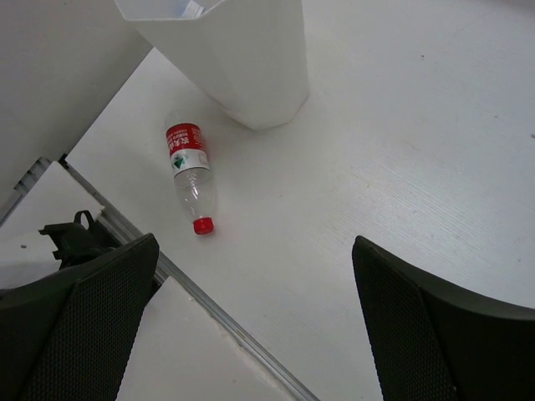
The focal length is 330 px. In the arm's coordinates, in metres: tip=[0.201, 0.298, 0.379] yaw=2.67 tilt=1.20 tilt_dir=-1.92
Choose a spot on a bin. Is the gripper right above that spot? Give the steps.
Bin: pixel (251, 58)
Where the gripper would land: (334, 286)
Gap right in the image ~ -0.065 m
Gap up in the image ~ 0.253 m
Image right, in the arm's axes = (cos(yaw), sin(yaw)) = (cos(2.67), sin(2.67)) = (-0.891, 0.454)
Image up, in the arm's axes = (-sin(yaw), cos(yaw)) = (-0.454, -0.891)
Move = gap right * image right + gap up * image up = -0.065 * (-0.891, 0.454) + 0.253 * (-0.454, -0.891) = (-0.057, -0.255) m
Goal = tip + move = (0.201, 0.298) + (-0.057, -0.255) = (0.144, 0.043) m
Distance to move = sqrt((-0.057)**2 + (-0.255)**2) = 0.261 m
Lined up (within 0.02 m)? 0.261 >= 0.02, so no
